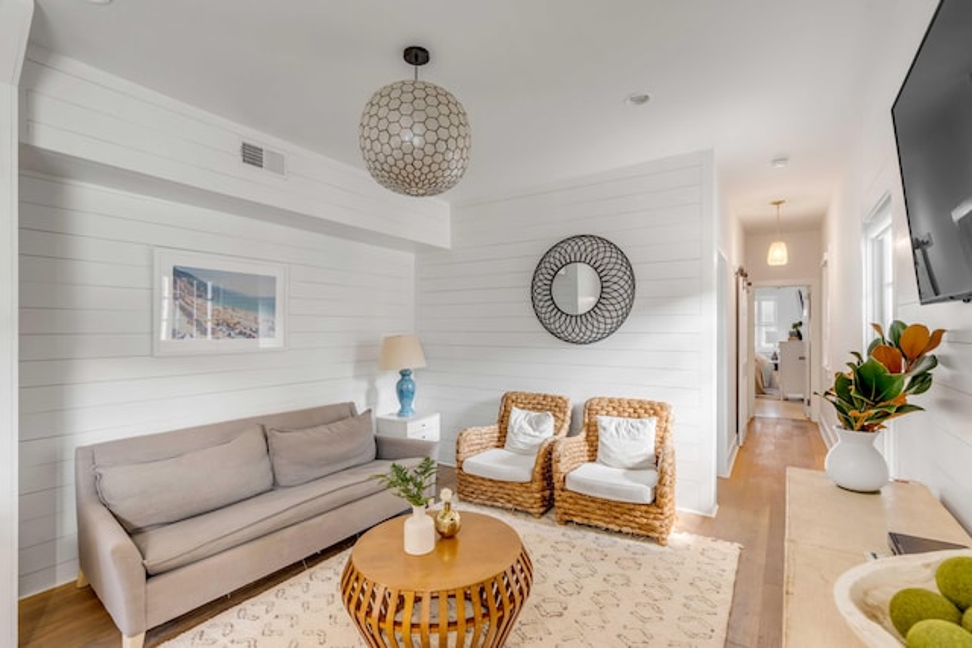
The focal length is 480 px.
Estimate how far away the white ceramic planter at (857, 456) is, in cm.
170.2
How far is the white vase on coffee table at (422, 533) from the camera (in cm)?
211.3
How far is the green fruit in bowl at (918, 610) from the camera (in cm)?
57.7
